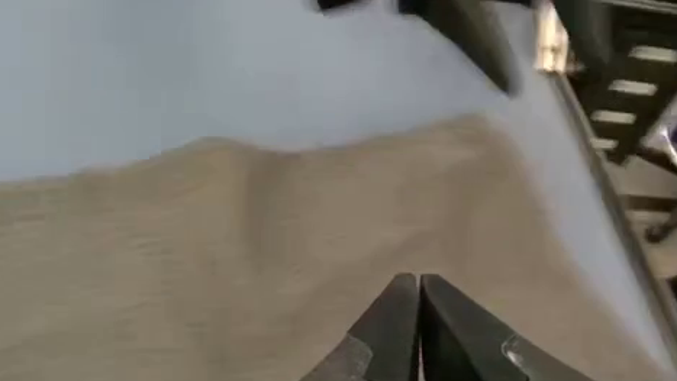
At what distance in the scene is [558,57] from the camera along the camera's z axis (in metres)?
0.39

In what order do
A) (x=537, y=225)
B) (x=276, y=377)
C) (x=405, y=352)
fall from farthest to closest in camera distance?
(x=537, y=225)
(x=276, y=377)
(x=405, y=352)

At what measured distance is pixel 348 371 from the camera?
0.06 m

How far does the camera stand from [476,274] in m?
0.25

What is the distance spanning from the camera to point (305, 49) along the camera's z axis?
0.39m

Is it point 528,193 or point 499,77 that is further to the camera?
point 528,193

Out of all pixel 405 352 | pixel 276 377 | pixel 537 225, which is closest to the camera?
pixel 405 352

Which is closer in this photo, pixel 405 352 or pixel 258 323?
pixel 405 352

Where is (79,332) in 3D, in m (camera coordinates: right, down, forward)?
(-0.109, 0.060, 0.202)

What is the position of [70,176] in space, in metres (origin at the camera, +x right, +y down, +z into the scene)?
(-0.144, -0.007, 0.263)

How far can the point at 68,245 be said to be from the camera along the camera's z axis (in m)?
0.23

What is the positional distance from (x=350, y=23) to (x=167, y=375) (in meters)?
0.34

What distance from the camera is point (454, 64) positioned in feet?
1.31

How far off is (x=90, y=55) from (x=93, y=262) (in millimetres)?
186

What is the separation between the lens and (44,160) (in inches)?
10.69

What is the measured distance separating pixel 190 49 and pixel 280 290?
22.5 cm

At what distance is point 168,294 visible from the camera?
219mm

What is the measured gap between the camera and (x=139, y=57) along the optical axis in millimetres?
353

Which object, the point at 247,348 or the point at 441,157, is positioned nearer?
the point at 247,348

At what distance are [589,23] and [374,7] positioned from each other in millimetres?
280

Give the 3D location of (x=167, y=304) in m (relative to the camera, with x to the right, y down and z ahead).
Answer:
(-0.077, 0.052, 0.215)

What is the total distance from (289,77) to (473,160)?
149 mm

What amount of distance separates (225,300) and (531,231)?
178mm
